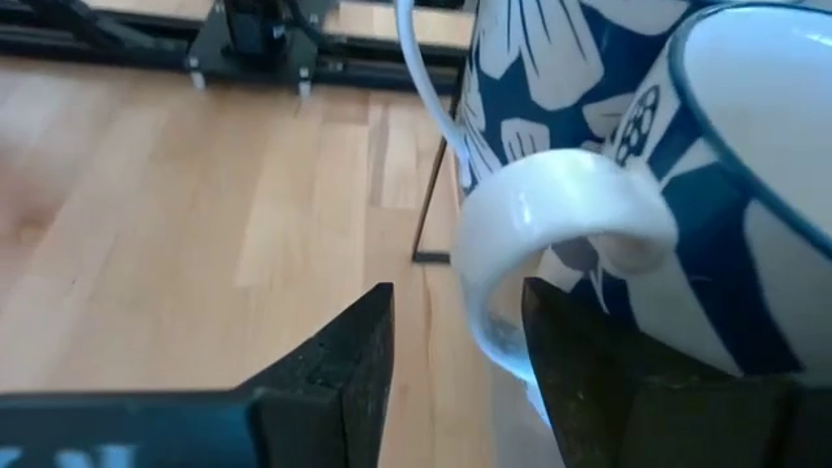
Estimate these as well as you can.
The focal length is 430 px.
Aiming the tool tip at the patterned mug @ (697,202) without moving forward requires 31 mm to the right and 38 mm up.
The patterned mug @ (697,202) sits 62 mm from the camera.
